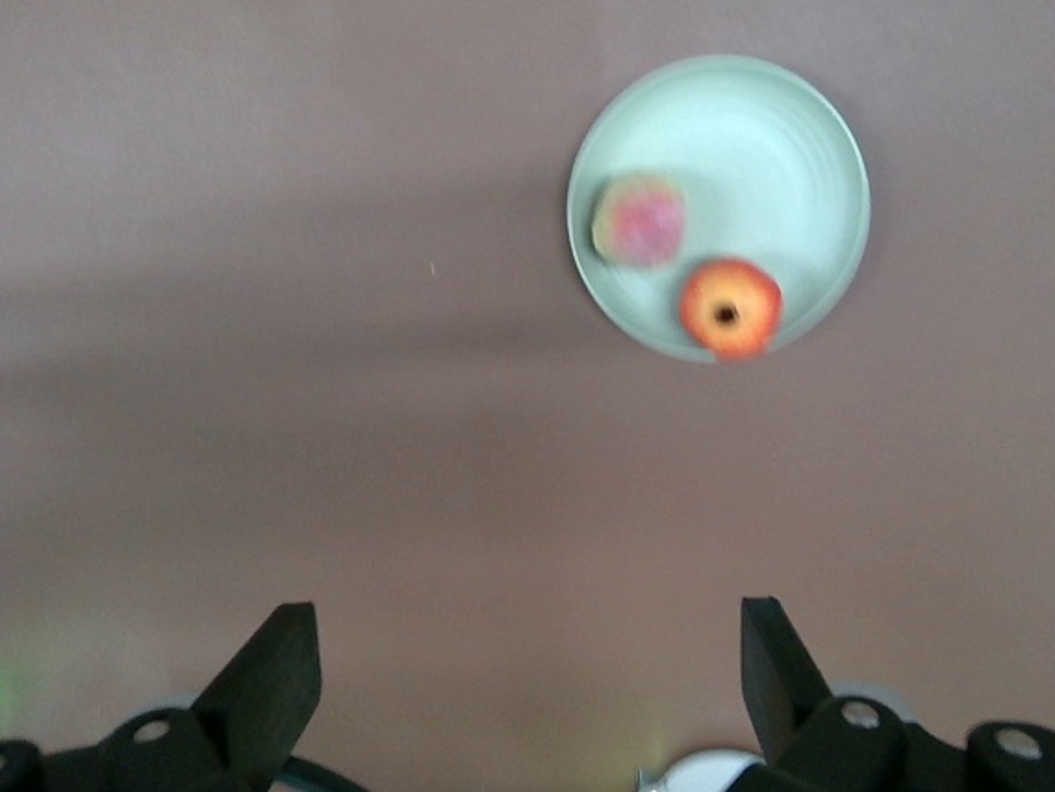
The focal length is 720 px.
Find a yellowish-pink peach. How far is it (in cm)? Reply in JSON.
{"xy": [640, 221], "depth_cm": 54.6}
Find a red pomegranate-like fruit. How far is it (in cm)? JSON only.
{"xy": [729, 306], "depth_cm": 55.2}
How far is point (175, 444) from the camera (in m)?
0.698
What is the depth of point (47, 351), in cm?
67.9
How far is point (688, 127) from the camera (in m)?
0.548
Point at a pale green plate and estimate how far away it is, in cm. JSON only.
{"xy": [777, 143], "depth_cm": 54.5}
